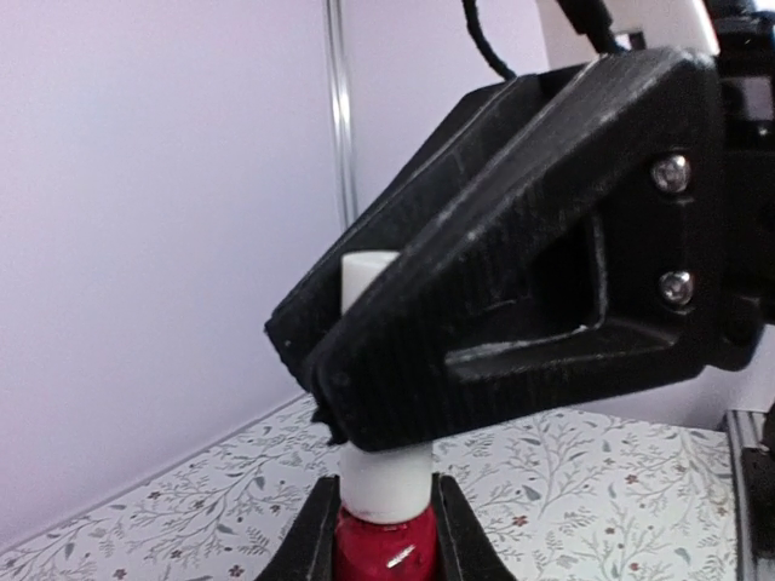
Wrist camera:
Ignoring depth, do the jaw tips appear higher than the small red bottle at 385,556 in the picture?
Yes.
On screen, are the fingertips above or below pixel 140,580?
The fingertips appear above pixel 140,580 in the photo.
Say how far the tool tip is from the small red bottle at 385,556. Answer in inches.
Distance from the fingertips to the small red bottle at 385,556: 1.3 in.
